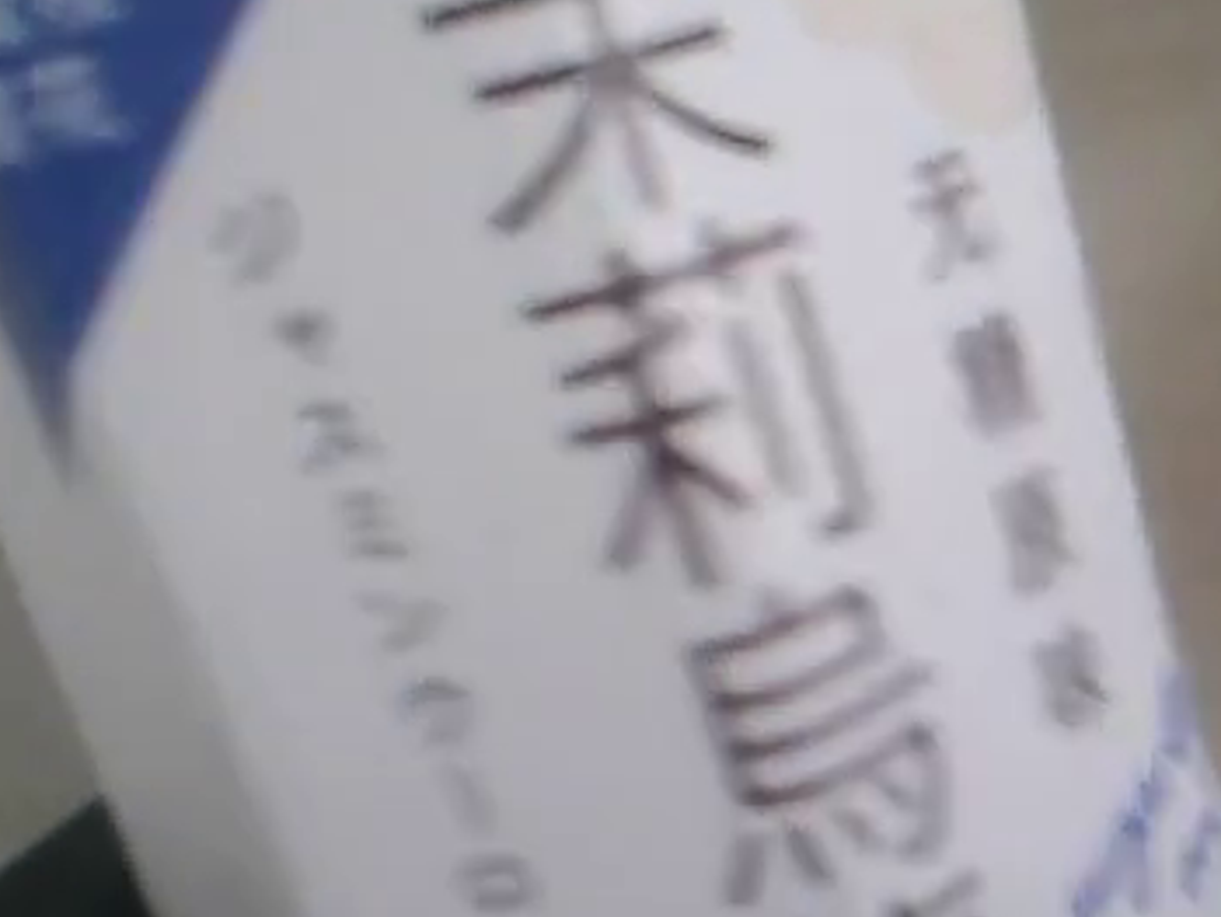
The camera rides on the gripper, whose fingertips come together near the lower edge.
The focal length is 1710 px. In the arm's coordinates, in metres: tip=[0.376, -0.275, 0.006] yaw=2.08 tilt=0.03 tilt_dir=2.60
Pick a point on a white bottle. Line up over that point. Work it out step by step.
White bottle: at (451, 165)
Where the gripper would land: (767, 699)
Gap right in the image: about -0.015 m
Gap up in the image: about 0.058 m
Image right, in the arm's axes = (cos(yaw), sin(yaw)) = (cos(2.08), sin(2.08)) = (-0.487, 0.873)
Image up, in the arm's axes = (-sin(yaw), cos(yaw)) = (-0.873, -0.487)
Move = gap right * image right + gap up * image up = -0.015 * (-0.487, 0.873) + 0.058 * (-0.873, -0.487) = (-0.043, -0.041) m
New position = tip + move = (0.376, -0.275) + (-0.043, -0.041) = (0.333, -0.316) m
Length of the move = sqrt((-0.043)^2 + (-0.041)^2) = 0.059 m
Already lined up (within 0.02 m)? 0.059 >= 0.02, so no
